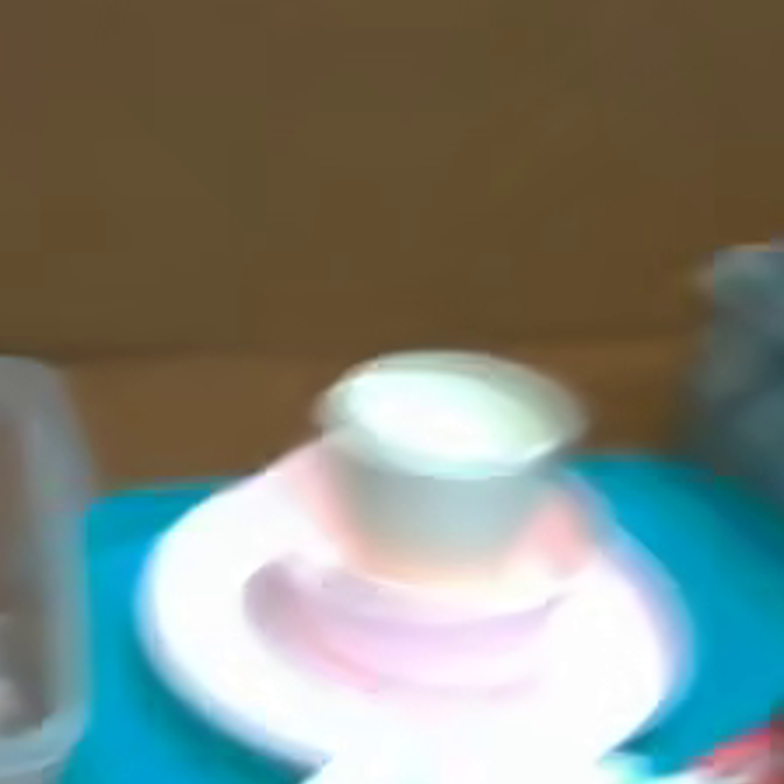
**Question:** which direction does the cup at pixel x=449, y=421 need to be dragged to reach the pale pink plate at pixel x=309, y=708, right or left?
(A) right (B) left
**Answer:** (B)

**Question:** Compared to the pale pink plate at pixel x=309, y=708, is the cup at pixel x=449, y=421 down or up on screen?
(A) down (B) up
**Answer:** (B)

**Question:** Hey, can you tell me if the cup at pixel x=449, y=421 is narrower than 20 cm?
(A) Yes (B) No
**Answer:** (A)

